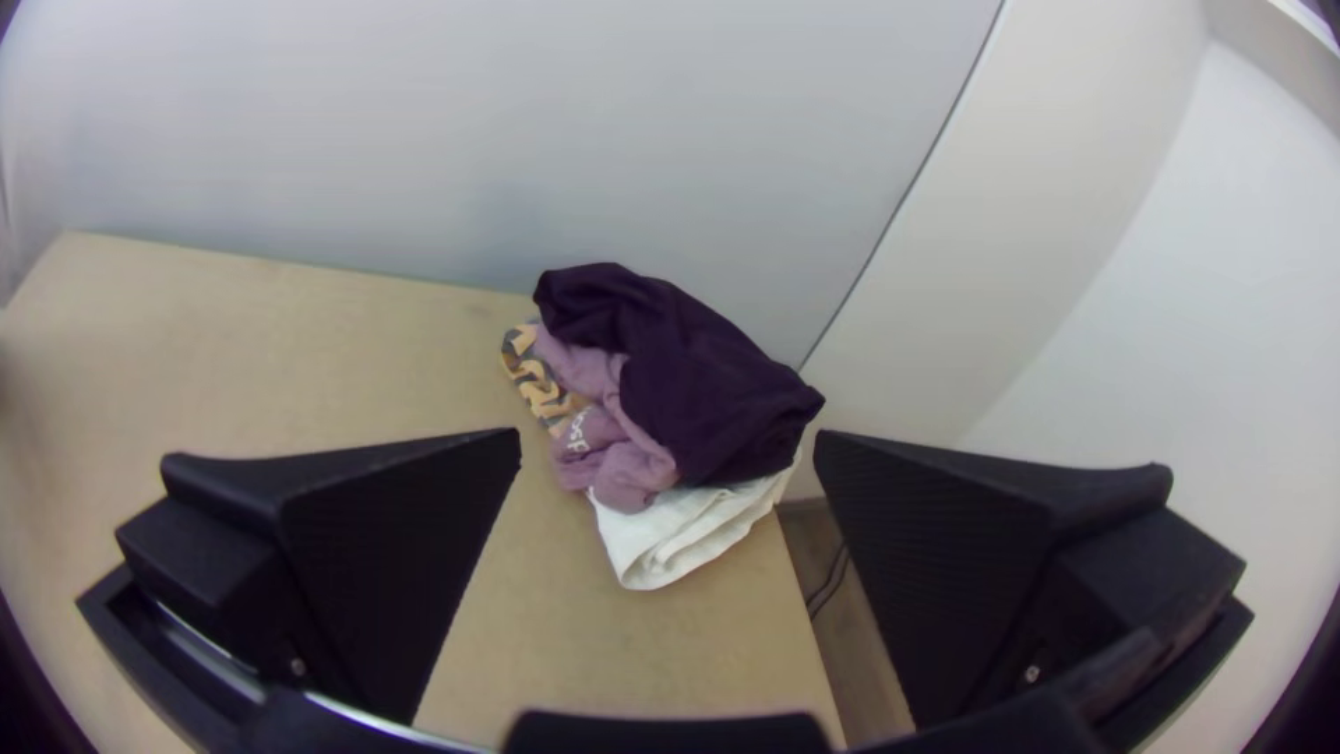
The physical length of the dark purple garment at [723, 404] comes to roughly 27 cm.
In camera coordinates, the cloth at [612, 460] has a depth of 37 cm.
